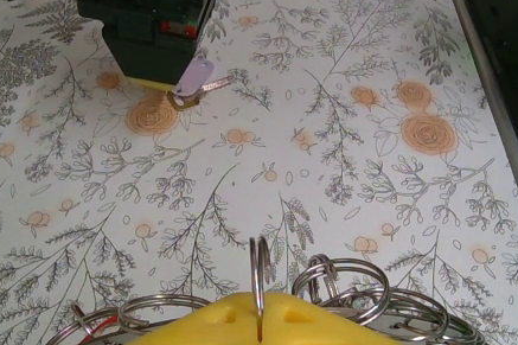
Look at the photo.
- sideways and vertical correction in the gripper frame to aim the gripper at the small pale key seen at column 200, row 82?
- left by 4.2 centimetres, down by 4.1 centimetres
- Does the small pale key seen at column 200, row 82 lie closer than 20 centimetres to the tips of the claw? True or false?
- false
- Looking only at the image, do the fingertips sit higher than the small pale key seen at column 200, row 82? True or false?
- false
